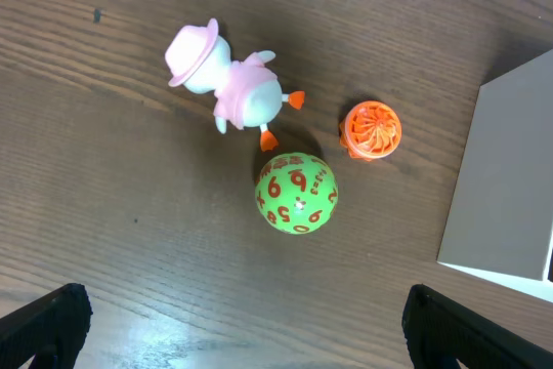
To put the orange toy at [372, 129] at the green ball at [296, 191], which way in the frame must it move? Answer with up or down.

down

which way from the green ball at [296, 191] is the gripper in the image, left or right?

left

From the camera's perspective, does the hand sit right or left of the orange toy at [372, 129]?

left

